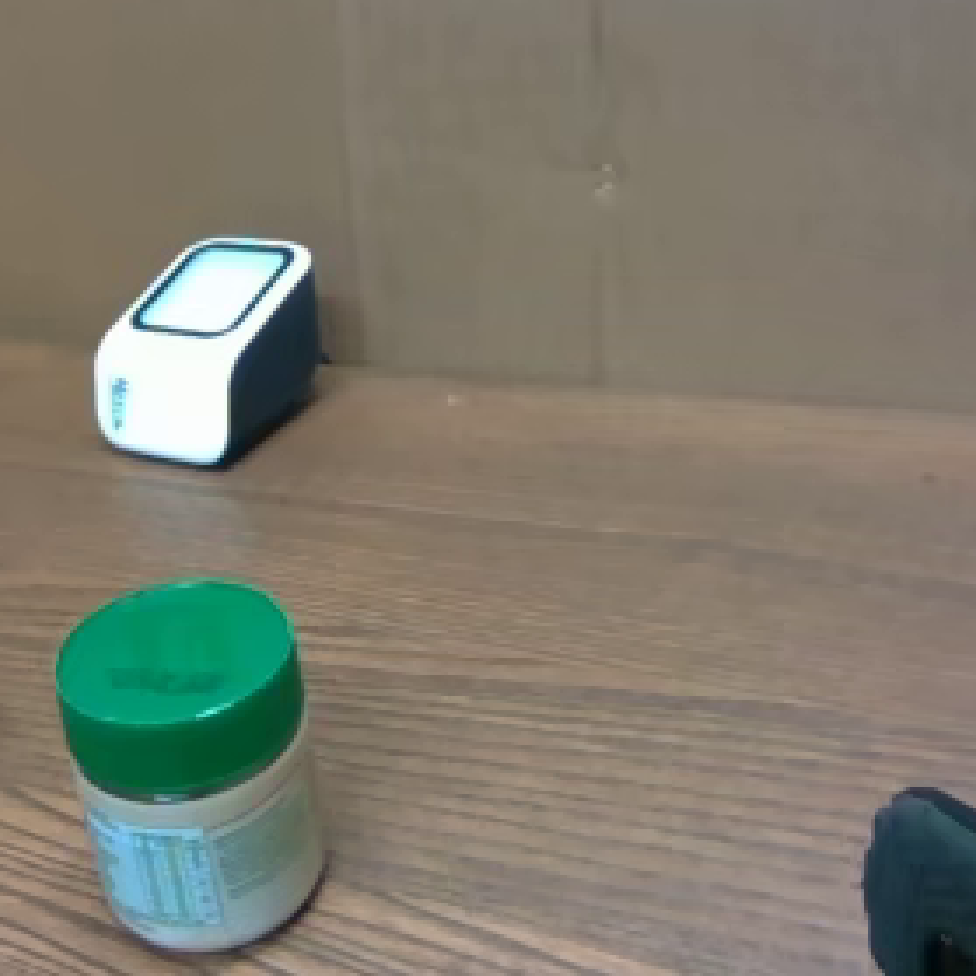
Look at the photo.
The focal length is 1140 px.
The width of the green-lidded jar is 6.0cm.
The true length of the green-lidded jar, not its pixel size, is 10.1cm.
